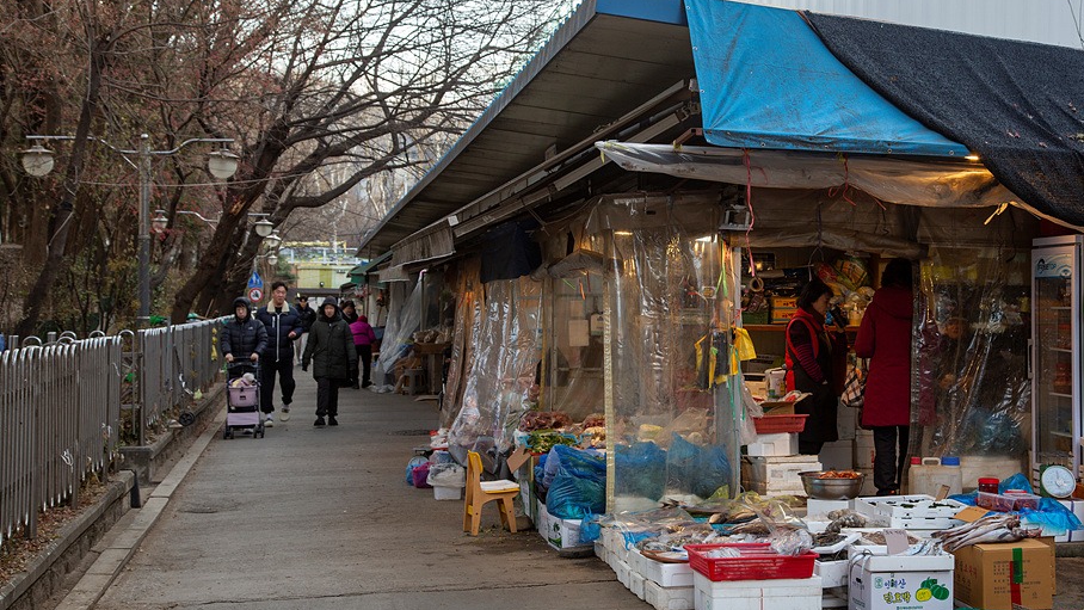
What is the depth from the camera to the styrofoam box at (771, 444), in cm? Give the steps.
Opposite edges: (746, 447), (796, 444)
Real span parallel to the image plane: about 40.8 cm
Span in the image = sqrt((796 - 746)^2 + (447 - 444)^2) = 50 px
Focal length: about 1030 px
Distance from the camera = focal length * real span / span in the image = 1030 * 40.8 / 50 = 840.5 cm
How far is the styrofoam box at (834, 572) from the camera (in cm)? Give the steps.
Opposite edges: (814, 571), (849, 571)
Real span parallel to the image plane: about 21.3 cm
Span in the image = 849 - 814 = 35 px
Distance from the camera = focal length * real span / span in the image = 1030 * 21.3 / 35 = 626.8 cm
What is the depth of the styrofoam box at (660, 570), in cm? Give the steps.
Opposite edges: (627, 561), (693, 579)
Real span parallel to the image plane: about 41.3 cm
Span in the image = sqrt((693 - 627)^2 + (579 - 561)^2) = 68 px
Distance from the camera = focal length * real span / span in the image = 1030 * 41.3 / 68 = 625.6 cm
